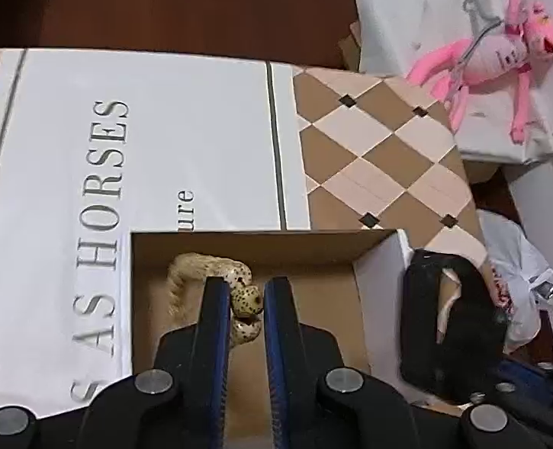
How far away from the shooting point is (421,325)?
0.209 m

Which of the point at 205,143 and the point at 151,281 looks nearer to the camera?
the point at 151,281

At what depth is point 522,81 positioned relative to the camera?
32.23 inches

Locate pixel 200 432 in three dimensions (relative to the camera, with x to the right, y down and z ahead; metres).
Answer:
(-0.012, 0.036, 0.073)

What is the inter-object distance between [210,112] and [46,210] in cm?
15.9

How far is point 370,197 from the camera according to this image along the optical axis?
0.399 m

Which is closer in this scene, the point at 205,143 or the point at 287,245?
the point at 287,245

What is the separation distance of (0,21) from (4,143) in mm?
777

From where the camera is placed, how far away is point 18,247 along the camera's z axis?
0.296 m

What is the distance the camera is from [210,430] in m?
0.074

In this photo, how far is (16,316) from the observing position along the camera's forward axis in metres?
0.280

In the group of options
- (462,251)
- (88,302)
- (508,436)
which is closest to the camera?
(508,436)

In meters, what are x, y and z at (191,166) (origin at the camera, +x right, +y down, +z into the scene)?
(-0.067, -0.045, 0.361)

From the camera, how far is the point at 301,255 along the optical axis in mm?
332

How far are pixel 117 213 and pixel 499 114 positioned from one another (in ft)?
2.684

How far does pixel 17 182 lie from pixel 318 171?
0.797 ft

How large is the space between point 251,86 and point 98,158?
0.152m

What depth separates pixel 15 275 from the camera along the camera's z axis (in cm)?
28.9

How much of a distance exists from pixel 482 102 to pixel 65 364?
887 mm

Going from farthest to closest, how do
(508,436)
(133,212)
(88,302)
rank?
1. (133,212)
2. (88,302)
3. (508,436)

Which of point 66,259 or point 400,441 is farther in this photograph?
point 66,259

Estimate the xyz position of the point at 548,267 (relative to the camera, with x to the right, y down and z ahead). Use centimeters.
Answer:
(51.4, 9.6, 77.8)

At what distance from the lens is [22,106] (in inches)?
13.19
